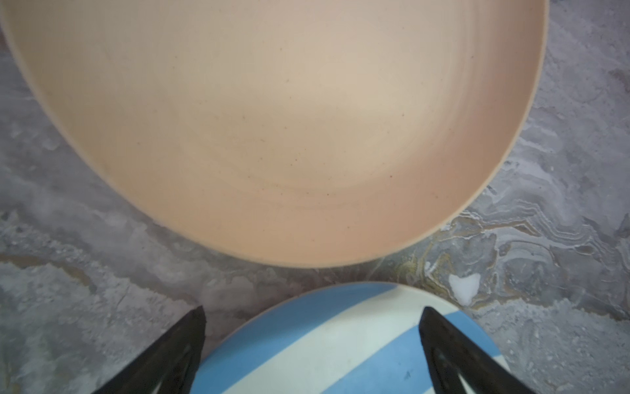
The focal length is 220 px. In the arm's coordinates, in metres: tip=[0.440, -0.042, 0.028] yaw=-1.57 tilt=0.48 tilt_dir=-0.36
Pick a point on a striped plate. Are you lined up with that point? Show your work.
Striped plate: pixel (324, 340)
Where the gripper would land: (304, 302)
Gap right in the picture ≈ 0.008 m
Gap up in the picture ≈ -0.015 m
Picture right, in the arm's axes = (cos(yaw), sin(yaw)) = (cos(-1.57), sin(-1.57)) = (0.001, -1.000)
Picture up, in the arm's axes = (-sin(yaw), cos(yaw)) = (1.000, 0.001)
Move = gap right · picture right + gap up · picture up = 0.008 · (0.001, -1.000) + (-0.015) · (1.000, 0.001) = (-0.015, -0.008) m
New position = tip + move = (0.440, -0.042) + (-0.015, -0.008) = (0.425, -0.050) m
Distance to move = √((-0.015)² + (-0.008)²) = 0.017 m
Lined up (within 0.02 m)? 0.017 < 0.02, so yes
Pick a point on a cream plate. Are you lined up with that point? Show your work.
Cream plate: pixel (272, 119)
Where the gripper would land: (304, 302)
Gap right in the picture ≈ -0.015 m
Gap up in the picture ≈ 0.083 m
Picture right, in the arm's axes = (cos(yaw), sin(yaw)) = (cos(-1.57), sin(-1.57)) = (0.001, -1.000)
Picture up, in the arm's axes = (-sin(yaw), cos(yaw)) = (1.000, 0.001)
Move = gap right · picture right + gap up · picture up = -0.015 · (0.001, -1.000) + 0.083 · (1.000, 0.001) = (0.083, 0.015) m
New position = tip + move = (0.440, -0.042) + (0.083, 0.015) = (0.523, -0.027) m
Distance to move = √(0.083² + 0.015²) = 0.084 m
Lined up (within 0.02 m)? 0.084 ≥ 0.02, so no
